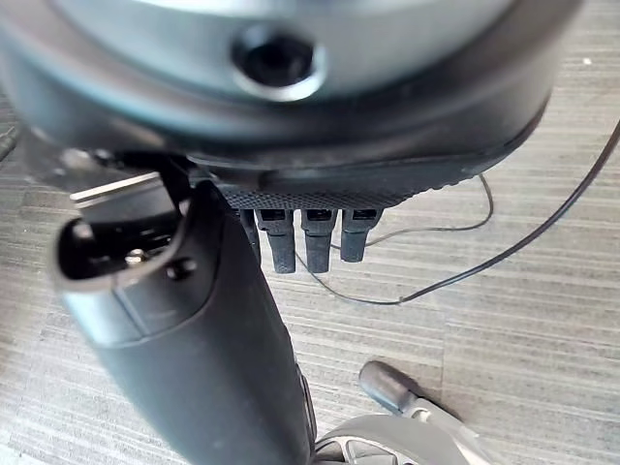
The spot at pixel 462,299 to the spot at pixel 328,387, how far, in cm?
That's roughly 32.8 cm.
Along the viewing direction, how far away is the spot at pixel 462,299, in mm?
Estimated at 570 mm.
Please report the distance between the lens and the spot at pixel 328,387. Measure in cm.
The spot at pixel 328,387 sits about 62.3 cm away.
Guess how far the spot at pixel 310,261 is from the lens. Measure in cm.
Estimated at 17.4 cm.
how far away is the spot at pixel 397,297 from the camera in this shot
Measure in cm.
60.8 cm.
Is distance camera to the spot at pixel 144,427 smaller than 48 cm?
No
